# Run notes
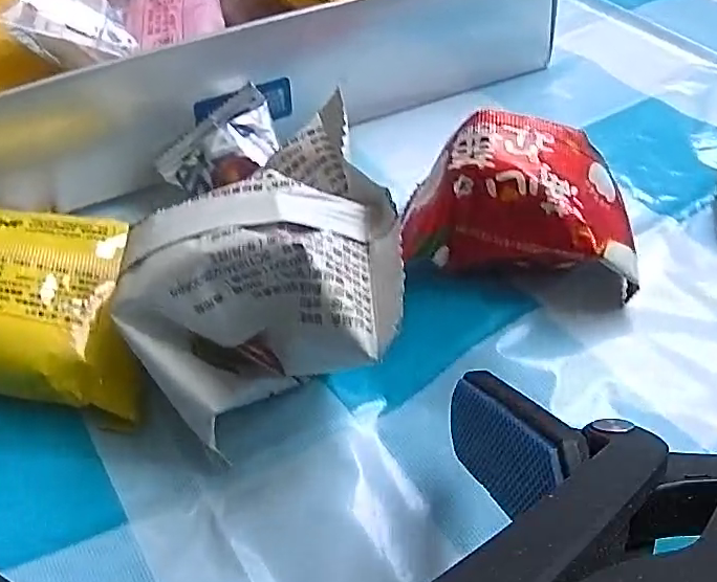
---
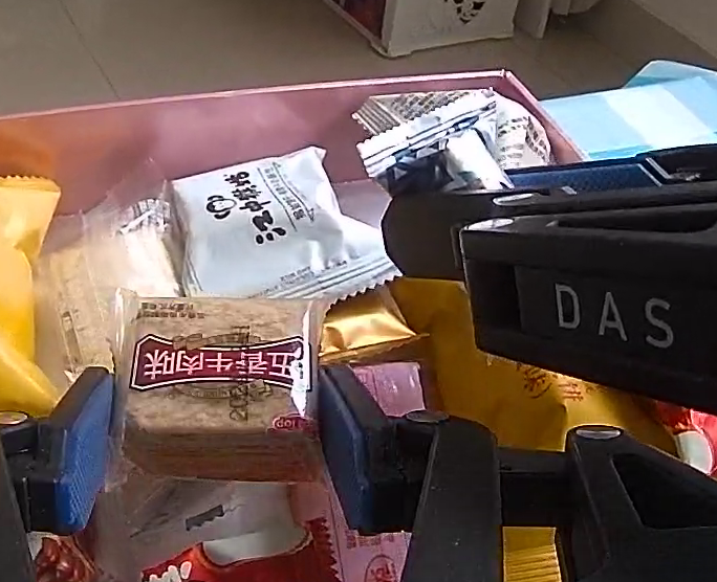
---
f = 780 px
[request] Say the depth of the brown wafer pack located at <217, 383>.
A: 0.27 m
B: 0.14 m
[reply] B
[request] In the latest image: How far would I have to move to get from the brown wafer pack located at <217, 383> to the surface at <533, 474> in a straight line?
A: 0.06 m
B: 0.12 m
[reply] A
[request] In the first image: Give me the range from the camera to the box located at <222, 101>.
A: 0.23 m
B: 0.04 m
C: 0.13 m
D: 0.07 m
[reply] A
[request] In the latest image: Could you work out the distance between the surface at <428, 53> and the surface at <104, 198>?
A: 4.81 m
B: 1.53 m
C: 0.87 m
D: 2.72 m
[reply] C
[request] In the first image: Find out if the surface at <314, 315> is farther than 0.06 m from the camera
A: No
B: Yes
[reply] B
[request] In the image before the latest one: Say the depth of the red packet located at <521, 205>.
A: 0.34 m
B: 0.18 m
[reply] B
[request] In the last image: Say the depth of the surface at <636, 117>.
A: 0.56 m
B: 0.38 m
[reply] B
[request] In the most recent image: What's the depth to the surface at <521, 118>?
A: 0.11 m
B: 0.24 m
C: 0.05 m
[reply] B
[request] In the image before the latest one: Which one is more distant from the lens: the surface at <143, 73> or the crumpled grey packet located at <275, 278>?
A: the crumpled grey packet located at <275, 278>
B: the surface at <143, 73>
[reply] B
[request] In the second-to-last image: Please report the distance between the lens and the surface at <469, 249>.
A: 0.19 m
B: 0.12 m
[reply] A
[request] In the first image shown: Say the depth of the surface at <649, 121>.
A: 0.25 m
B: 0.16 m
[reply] A
